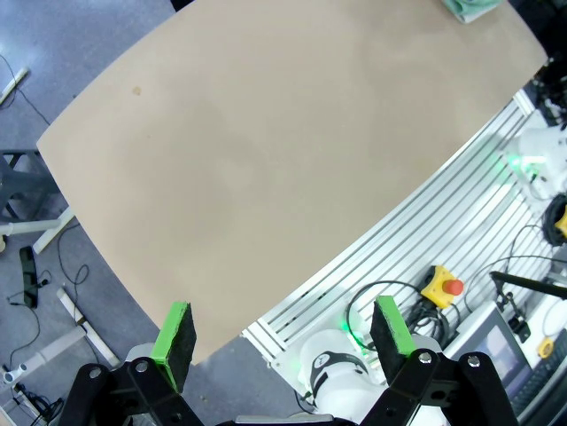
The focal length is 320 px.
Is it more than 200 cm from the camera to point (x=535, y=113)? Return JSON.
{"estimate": false}
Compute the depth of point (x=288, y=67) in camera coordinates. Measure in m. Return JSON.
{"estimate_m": 0.570}
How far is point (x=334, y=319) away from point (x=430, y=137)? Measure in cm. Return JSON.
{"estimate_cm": 45.9}
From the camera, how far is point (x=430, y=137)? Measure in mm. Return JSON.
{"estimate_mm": 586}
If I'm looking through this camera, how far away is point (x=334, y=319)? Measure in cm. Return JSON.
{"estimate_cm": 73.0}
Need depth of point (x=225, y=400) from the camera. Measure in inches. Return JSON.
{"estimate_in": 58.8}
